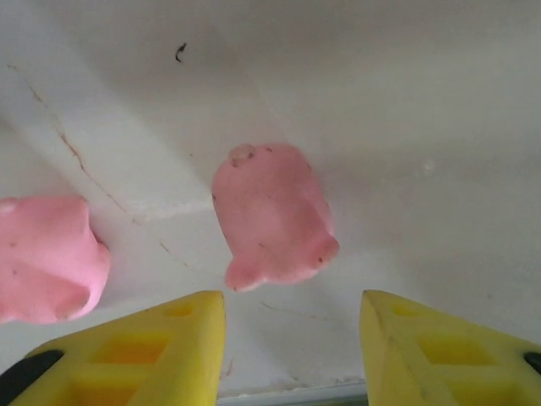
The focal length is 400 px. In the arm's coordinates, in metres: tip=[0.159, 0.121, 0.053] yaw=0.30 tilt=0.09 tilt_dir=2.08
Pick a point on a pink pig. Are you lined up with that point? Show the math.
Pink pig: pixel (45, 260)
Where the gripper would land: (294, 266)
Error right in the image ≈ -0.071 m
Error up in the image ≈ 0.000 m
Image right, in the arm's axes = (cos(yaw), sin(yaw)) = (cos(0.30), sin(0.30)) = (0.955, 0.296)
Image up, in the arm's axes = (-sin(yaw), cos(yaw)) = (-0.296, 0.955)
Move = error right × image right + error up × image up = -0.071 × (0.955, 0.296) + 0.000 × (-0.296, 0.955) = (-0.068, -0.021) m
New position = tip + move = (0.159, 0.121) + (-0.068, -0.021) = (0.091, 0.100) m
Length of the move = √((-0.068)² + (-0.021)²) = 0.071 m
Lined up (within 0.02 m)? 0.071 ≥ 0.02, so no
